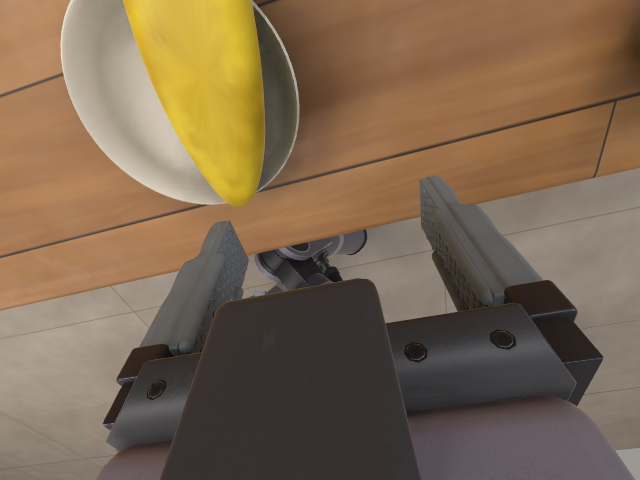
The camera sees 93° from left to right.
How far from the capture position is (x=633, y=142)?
0.265 metres

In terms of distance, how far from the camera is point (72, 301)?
4.508ft

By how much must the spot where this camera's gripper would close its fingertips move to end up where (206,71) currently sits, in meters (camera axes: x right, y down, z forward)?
(-0.059, -0.074, -0.008)

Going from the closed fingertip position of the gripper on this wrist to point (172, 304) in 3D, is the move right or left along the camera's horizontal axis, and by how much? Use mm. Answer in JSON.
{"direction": "left", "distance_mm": 57}

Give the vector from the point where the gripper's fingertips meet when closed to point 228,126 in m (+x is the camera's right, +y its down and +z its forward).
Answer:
(-0.055, -0.055, 0.013)

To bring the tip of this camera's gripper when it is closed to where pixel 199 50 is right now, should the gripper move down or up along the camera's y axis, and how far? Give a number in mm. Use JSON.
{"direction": "up", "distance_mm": 80}

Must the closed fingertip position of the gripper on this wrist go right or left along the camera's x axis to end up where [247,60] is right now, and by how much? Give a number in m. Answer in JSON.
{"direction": "left", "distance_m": 0.040}

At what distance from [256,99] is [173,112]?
0.145 ft

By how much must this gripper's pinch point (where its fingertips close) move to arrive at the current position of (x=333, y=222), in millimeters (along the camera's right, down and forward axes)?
(10, -9, 153)

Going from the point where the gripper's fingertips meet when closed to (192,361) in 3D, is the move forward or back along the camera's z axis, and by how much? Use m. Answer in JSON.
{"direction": "back", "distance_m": 0.081}

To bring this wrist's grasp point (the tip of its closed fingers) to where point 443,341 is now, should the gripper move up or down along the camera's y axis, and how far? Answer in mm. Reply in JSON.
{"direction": "down", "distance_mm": 31}

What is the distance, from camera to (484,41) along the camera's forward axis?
8.71 inches

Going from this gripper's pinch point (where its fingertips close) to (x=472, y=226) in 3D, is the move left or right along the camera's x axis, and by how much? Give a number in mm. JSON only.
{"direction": "right", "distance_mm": 50}

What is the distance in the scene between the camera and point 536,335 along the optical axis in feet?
0.203

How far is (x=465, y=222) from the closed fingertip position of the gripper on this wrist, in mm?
69

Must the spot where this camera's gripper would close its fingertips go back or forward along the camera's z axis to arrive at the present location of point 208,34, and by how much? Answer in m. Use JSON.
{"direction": "back", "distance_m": 0.019}

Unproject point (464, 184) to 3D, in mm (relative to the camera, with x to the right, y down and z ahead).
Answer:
(136, -52, 287)

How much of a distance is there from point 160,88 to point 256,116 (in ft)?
0.160

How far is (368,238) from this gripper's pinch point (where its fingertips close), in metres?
1.041

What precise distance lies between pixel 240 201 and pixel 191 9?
0.113 meters
